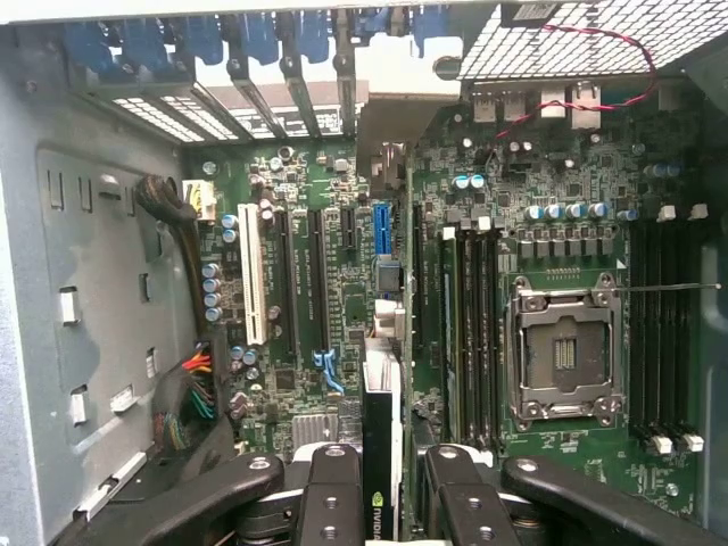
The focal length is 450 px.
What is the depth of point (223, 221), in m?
0.28
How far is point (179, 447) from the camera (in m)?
0.22
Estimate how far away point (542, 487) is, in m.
0.09
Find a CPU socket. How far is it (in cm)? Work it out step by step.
Position in the image: (562, 332)
Edge pixels: (562, 291), (567, 417)
Apparent span = √((567 - 562)² + (417 - 291)²) = 126 px
True span ≈ 8.3 cm
Distance = focal length × true span / apparent span = 450 × 8.3 / 126 = 29.6 cm
